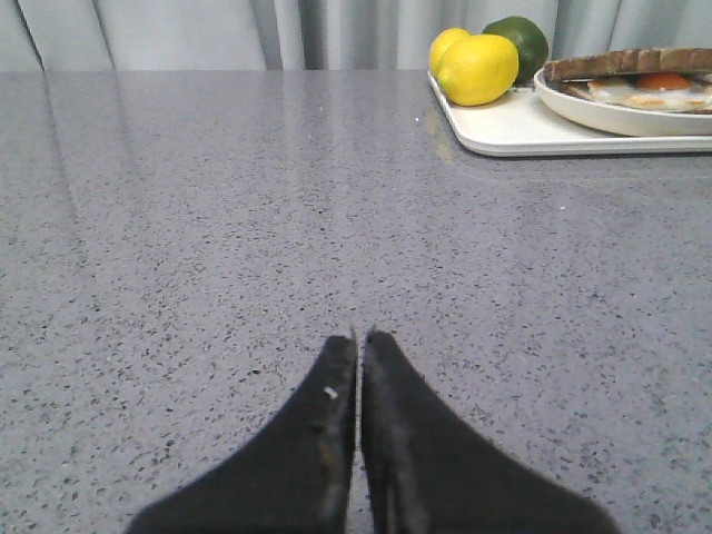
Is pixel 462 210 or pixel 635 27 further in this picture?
pixel 635 27

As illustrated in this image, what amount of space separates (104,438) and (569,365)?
175 mm

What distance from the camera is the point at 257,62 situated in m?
0.688

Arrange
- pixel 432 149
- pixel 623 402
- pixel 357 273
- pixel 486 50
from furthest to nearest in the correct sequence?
1. pixel 486 50
2. pixel 432 149
3. pixel 357 273
4. pixel 623 402

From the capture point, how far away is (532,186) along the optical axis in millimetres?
364

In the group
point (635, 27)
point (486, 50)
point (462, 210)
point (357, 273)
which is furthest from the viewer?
point (635, 27)

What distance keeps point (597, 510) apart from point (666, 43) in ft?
2.670

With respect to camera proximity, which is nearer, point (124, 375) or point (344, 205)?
point (124, 375)

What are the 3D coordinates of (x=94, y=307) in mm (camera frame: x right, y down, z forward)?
(-124, 31, 258)

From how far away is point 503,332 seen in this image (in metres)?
0.235

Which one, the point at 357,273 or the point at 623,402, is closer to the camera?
the point at 623,402

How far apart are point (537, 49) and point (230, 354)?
46.9cm

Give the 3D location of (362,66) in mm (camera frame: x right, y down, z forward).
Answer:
(7, -230, 715)

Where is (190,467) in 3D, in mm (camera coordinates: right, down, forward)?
(-54, 74, 180)

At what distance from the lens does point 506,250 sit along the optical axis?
291mm

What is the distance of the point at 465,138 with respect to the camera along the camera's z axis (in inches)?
16.34

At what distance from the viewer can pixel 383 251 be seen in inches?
11.64

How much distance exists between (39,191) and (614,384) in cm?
36.8

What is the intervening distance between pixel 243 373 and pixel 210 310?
0.154ft

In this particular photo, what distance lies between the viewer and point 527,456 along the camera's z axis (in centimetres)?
18.1

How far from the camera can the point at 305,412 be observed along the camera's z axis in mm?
85

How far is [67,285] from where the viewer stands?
0.276 metres

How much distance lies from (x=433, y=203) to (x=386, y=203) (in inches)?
1.17
